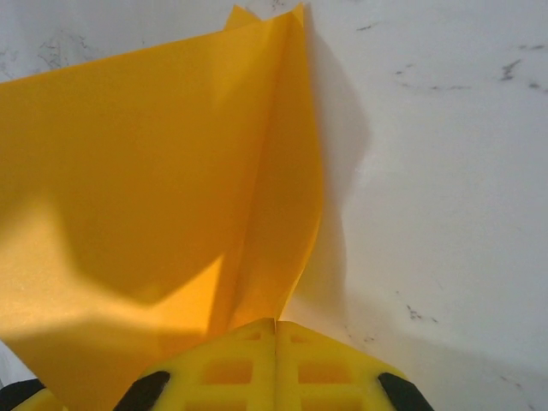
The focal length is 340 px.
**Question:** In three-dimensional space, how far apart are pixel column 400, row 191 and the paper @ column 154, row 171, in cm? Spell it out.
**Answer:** Six centimetres.

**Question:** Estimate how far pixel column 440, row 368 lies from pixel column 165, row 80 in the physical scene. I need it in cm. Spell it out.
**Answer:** Nine centimetres.

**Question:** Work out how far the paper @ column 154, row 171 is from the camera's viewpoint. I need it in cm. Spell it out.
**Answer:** Eight centimetres.

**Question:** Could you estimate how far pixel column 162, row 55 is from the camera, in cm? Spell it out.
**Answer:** Eight centimetres.

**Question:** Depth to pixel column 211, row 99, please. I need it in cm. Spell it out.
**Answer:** Eight centimetres.

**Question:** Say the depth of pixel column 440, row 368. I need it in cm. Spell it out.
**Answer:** Seven centimetres.

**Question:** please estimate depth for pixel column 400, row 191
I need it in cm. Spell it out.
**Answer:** Seven centimetres.

